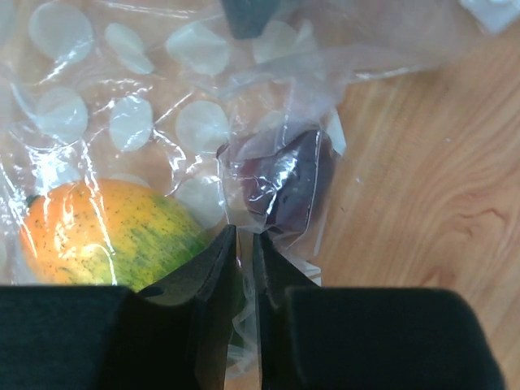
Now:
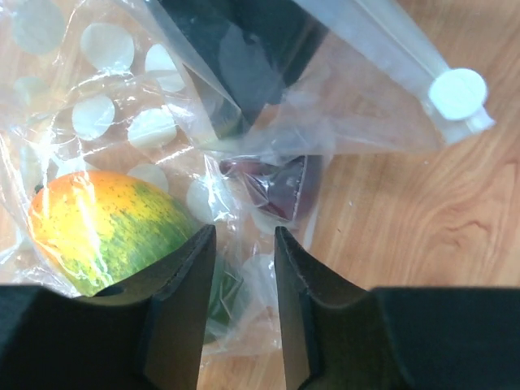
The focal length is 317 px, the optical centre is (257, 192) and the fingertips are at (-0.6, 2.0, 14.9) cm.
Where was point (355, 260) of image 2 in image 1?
[356, 243]
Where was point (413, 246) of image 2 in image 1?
[422, 232]
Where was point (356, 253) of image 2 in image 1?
[358, 236]
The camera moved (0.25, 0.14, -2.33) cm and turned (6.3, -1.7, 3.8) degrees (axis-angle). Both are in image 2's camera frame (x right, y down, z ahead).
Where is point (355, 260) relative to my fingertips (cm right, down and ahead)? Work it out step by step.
Match in image 1: (356, 243)
Lens distortion: small
With the camera's turn undone = (356, 243) rotated by (-6.3, 1.7, -3.8) degrees = (373, 273)
Parallax in x = 373 - 355 = 18 px
Pixels from centre = 373 - 257 = 116 px
Depth = (focal length × move right - pixels from centre × move ahead) / parallax = (317 × 0.25 - 116 × (-2.33)) / 18 = (79.25 - (-270.28)) / 18 = 349.53 / 18 = 19.4 cm
Right of the camera = (x - centre x) × depth / focal length = (355 - 257) × 19.4 / 317 = 6.0 cm
Down from the camera = (y - centre y) × depth / focal length = (260 - 192) × 19.4 / 317 = 4.2 cm
From the fingertips = (right, down, depth) - fingertips = (6.0, 4.2, 19.4) - (-0.6, 2.0, 14.9) = (6.6, 2.2, 4.5) cm
Would closing now pinch that exact spot? no
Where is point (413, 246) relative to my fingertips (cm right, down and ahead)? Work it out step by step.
Match in image 1: (422, 232)
Lens distortion: small
With the camera's turn undone = (422, 232) rotated by (-6.3, 1.7, -3.8) degrees = (441, 257)
Parallax in x = 441 - 413 = 28 px
Pixels from centre = 441 - 257 = 184 px
Depth = (focal length × move right - pixels from centre × move ahead) / parallax = (317 × 0.25 - 184 × (-2.33)) / 28 = (79.25 - (-428.72)) / 28 = 507.97 / 28 = 18.1 cm
Right of the camera = (x - centre x) × depth / focal length = (413 - 257) × 18.1 / 317 = 8.9 cm
Down from the camera = (y - centre y) × depth / focal length = (246 - 192) × 18.1 / 317 = 3.1 cm
From the fingertips = (right, down, depth) - fingertips = (8.9, 3.1, 18.1) - (-0.6, 2.0, 14.9) = (9.5, 1.1, 3.2) cm
Would closing now pinch that exact spot? no
